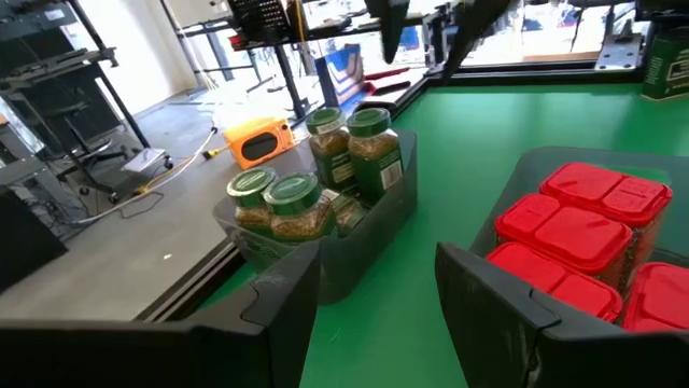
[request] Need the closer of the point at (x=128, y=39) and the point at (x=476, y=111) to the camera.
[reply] Going with the point at (x=476, y=111).
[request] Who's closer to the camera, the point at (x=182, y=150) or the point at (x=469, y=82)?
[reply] The point at (x=469, y=82) is closer to the camera.
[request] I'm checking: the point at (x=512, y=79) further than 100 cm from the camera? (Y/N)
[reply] N
